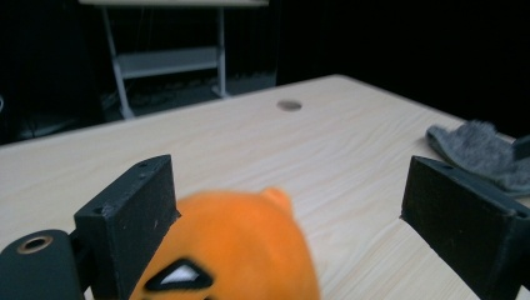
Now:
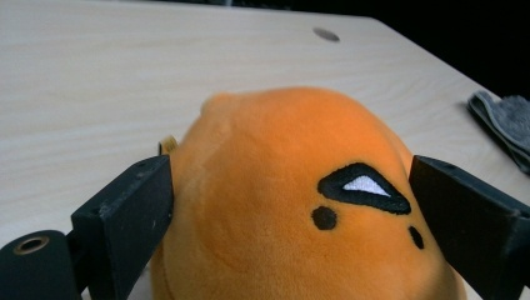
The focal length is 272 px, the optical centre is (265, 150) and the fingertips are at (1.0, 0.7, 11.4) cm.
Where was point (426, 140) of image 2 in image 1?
[384, 185]
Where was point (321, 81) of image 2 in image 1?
[281, 153]
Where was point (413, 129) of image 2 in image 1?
[370, 178]
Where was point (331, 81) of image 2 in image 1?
[291, 150]
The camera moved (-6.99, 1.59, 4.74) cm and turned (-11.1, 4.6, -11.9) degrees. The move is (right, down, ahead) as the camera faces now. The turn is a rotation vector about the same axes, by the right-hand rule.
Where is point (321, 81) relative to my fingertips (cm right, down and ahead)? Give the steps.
Match in image 1: (281, 153)
Lens distortion: small
Without the rotation = (281, 153) rotated by (11.1, -4.6, 11.9) degrees = (264, 101)
Shift in x = 264 − 321 = -57 px
Pixels from centre = 264 − 265 = -1 px
Depth = (focal length × move right − pixels from centre × move ahead) / shift = (272 × (-6.99) − (-1) × 4.74) / (-57) = (-1901.28 − (-4.74)) / (-57) = -1896.54 / (-57) = 33.3 cm
Right of the camera ≈ 7.0 cm
Down from the camera ≈ -8.4 cm
Offset = (right, down, depth) − fingertips = (7.0, -8.4, 33.3) − (1.0, 0.7, 11.4) = (6.0, -9.1, 21.9) cm
Between the fingers? no
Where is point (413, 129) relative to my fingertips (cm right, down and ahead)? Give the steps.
Match in image 1: (370, 178)
Lens distortion: small
Without the rotation = (370, 178) rotated by (11.1, -4.6, 11.9) degrees = (343, 144)
Shift in x = 343 − 413 = -70 px
Pixels from centre = 343 − 265 = 78 px
Depth = (focal length × move right − pixels from centre × move ahead) / shift = (272 × (-6.99) − 78 × 4.74) / (-70) = (-1901.28 − 369.72) / (-70) = -2271 / (-70) = 32.4 cm
Right of the camera ≈ 17.8 cm
Down from the camera ≈ -2.5 cm
Offset = (right, down, depth) − fingertips = (17.8, -2.5, 32.4) − (1.0, 0.7, 11.4) = (16.8, -3.2, 21.0) cm
Between the fingers? no
